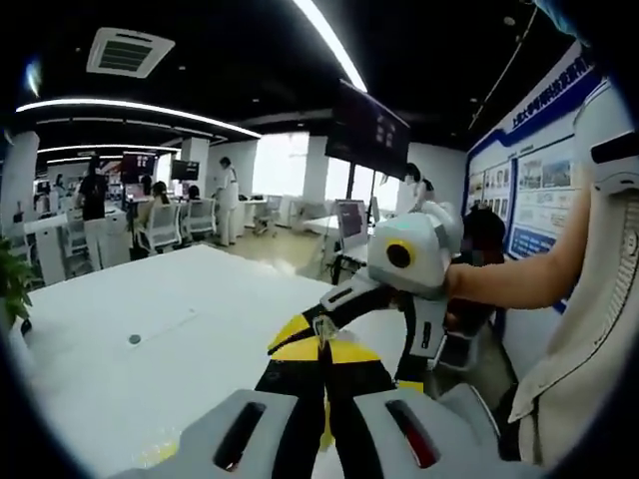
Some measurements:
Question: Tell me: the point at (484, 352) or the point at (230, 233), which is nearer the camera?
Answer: The point at (484, 352)

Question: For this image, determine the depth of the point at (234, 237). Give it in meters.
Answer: ~3.71 m

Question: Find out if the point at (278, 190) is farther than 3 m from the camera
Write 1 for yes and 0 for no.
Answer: 1

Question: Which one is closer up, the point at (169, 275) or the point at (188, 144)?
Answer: The point at (169, 275)

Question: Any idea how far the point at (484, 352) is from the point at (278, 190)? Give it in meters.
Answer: ~5.37 m

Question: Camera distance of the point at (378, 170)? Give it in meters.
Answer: ~0.96 m

